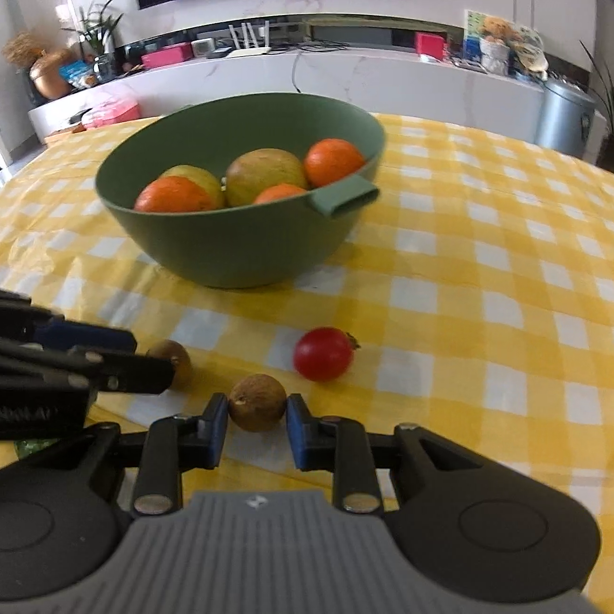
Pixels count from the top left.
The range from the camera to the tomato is 0.172 metres.
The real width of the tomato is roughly 0.028 metres.
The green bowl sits 0.174 metres from the camera.
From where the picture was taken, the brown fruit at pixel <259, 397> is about 0.140 metres away.
